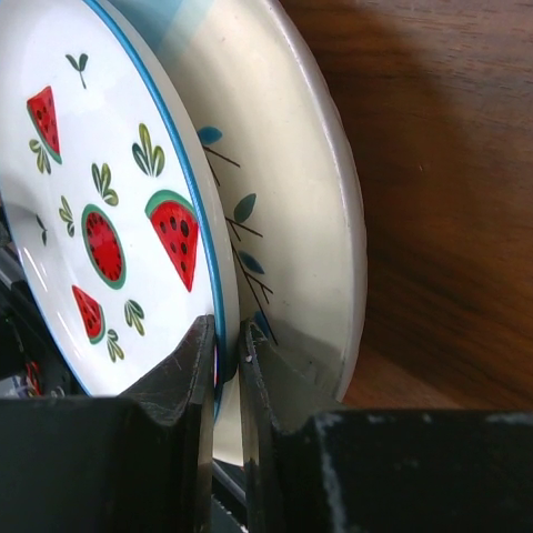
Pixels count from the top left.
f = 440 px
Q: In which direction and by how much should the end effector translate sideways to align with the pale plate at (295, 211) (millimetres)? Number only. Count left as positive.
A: -20
